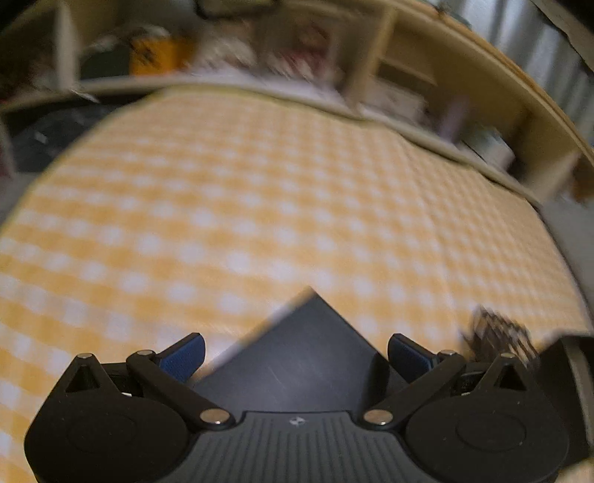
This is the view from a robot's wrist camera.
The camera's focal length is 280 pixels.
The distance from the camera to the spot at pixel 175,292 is 200mm.
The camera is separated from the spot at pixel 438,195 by 425mm.
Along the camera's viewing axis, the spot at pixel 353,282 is 263mm out.
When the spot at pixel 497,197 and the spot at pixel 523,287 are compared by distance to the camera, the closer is the spot at pixel 523,287.
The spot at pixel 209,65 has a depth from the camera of 457mm.
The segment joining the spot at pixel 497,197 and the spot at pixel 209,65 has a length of 729mm.
